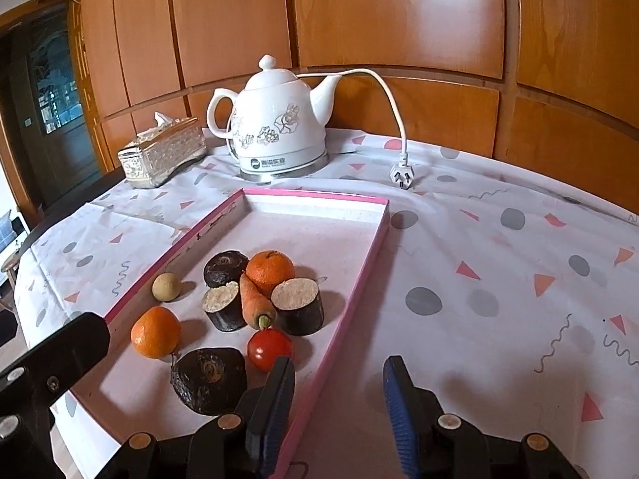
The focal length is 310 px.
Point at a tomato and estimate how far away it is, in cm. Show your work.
Location: (269, 344)
Edges: (249, 360), (287, 336)
Size in pixels = sqrt((287 - 249)^2 + (360 - 336)^2) = 45 px
Physical size ≈ 2.9 cm
Distance = focal length * physical size / size in pixels = 310 * 2.9 / 45 = 20.0 cm
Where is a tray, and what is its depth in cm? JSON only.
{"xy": [332, 235], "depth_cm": 31.2}
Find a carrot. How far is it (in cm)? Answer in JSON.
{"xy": [258, 311], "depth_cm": 19.6}
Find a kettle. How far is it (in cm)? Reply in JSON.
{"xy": [274, 134], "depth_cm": 39.5}
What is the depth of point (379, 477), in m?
0.143
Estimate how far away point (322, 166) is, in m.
0.473
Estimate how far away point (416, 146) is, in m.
0.441
